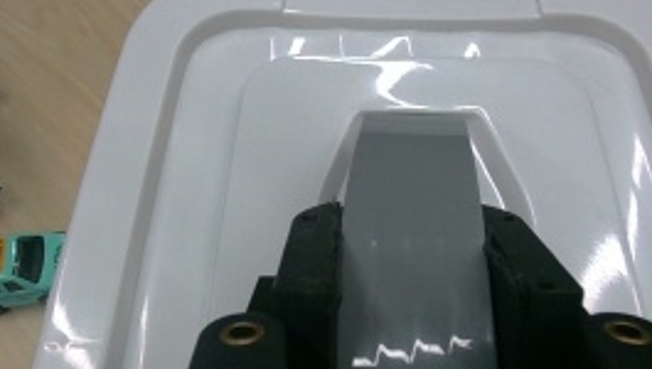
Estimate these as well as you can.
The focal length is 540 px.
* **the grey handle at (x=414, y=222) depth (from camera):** 9 cm
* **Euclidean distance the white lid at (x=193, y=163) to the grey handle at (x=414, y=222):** 8 cm
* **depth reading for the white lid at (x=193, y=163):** 15 cm
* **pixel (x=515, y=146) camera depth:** 16 cm
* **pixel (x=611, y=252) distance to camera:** 13 cm
